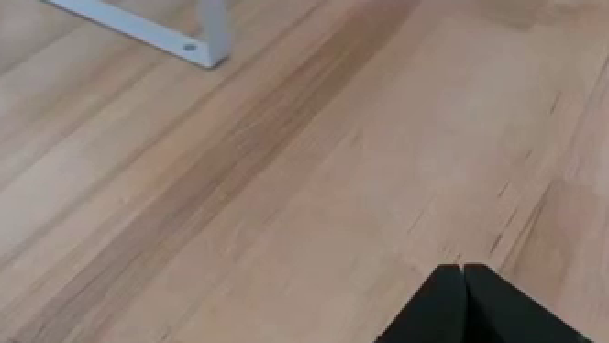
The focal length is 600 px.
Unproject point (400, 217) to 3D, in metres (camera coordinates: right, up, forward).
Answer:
(0.040, -0.019, 0.240)

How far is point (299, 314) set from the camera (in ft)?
0.696

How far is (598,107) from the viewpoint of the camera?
282 mm

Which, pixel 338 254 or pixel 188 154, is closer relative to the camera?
pixel 338 254

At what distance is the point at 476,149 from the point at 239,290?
0.403 ft

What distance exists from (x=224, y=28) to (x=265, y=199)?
9.9 cm

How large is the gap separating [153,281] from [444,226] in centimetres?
11.2

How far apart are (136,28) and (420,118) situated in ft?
0.529

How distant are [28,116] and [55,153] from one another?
0.098ft

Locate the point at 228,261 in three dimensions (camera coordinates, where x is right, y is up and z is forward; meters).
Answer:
(-0.027, -0.034, 0.230)

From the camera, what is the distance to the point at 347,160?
0.867 ft

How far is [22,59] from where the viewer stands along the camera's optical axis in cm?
32.4

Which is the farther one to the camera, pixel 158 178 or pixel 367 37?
pixel 367 37

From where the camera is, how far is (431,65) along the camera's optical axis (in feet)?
1.021

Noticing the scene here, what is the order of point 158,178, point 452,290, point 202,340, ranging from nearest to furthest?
point 452,290 → point 202,340 → point 158,178

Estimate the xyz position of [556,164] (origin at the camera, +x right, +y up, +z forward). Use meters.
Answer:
(0.114, 0.004, 0.256)

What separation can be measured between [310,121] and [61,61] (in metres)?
0.132

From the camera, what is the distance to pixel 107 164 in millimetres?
269

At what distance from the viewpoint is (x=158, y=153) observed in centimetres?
27.2

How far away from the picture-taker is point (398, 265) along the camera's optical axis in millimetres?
224

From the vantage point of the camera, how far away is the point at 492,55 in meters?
0.315

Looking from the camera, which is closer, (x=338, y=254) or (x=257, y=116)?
(x=338, y=254)

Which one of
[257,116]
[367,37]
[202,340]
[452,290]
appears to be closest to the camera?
[452,290]
